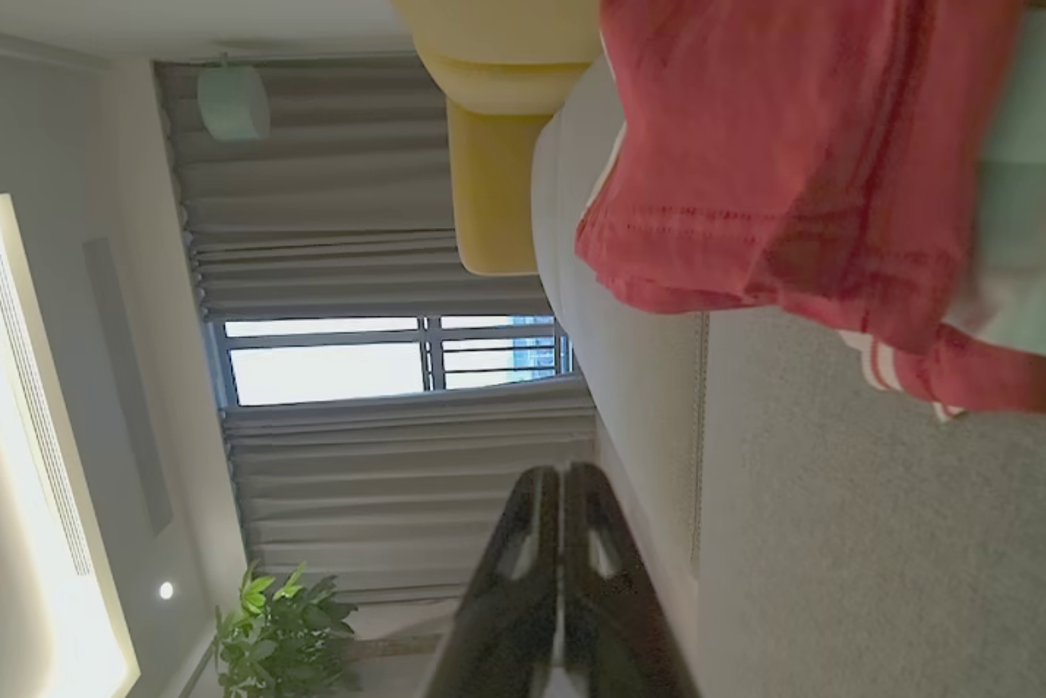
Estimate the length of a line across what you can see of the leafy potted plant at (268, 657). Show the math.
Actual span ≈ 56.8 cm
Opposite edges: (220, 657), (344, 657)
Apparent span = 344 - 220 = 124 px
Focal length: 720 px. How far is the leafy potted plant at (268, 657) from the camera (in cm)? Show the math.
Distance from the camera = focal length · actual span / apparent span = 720 · 56.8 / 124 = 329.8 cm
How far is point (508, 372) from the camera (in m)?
4.038
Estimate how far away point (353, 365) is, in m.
3.997
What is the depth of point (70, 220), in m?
3.056
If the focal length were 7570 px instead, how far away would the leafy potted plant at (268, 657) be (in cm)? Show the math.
Distance from the camera = focal length · actual span / apparent span = 7570 · 56.8 / 124 = 3467.5 cm
